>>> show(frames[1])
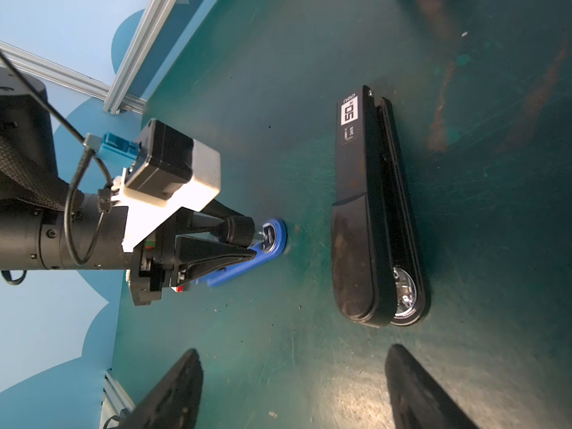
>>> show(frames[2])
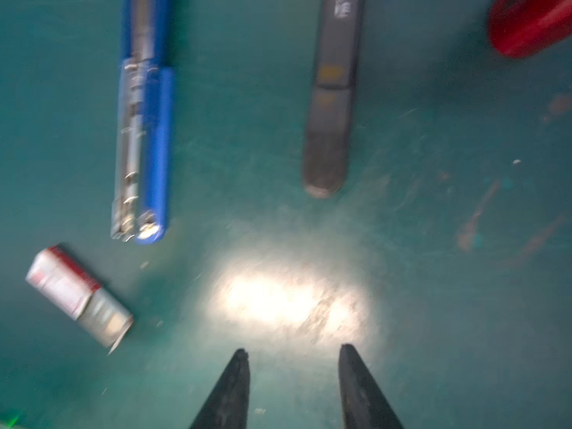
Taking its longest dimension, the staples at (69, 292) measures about 12.1 cm.
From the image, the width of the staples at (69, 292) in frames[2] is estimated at 5.3 cm.
